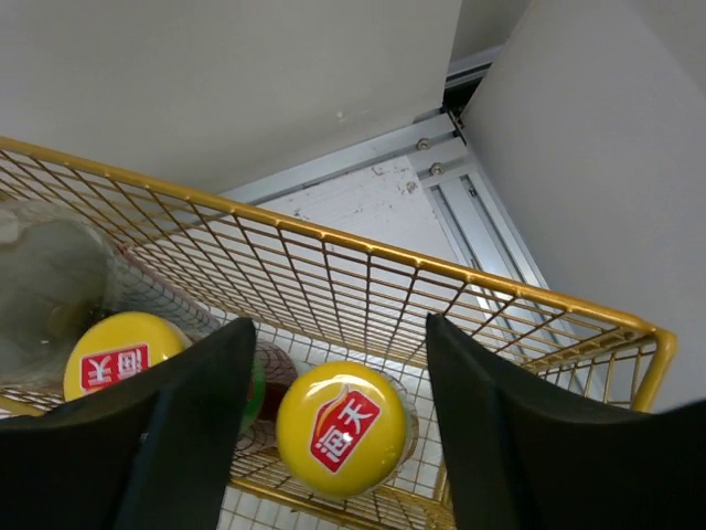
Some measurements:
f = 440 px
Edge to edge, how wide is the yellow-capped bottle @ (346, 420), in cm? 3.5 centimeters
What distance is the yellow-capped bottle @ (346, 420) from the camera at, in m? 0.106 meters
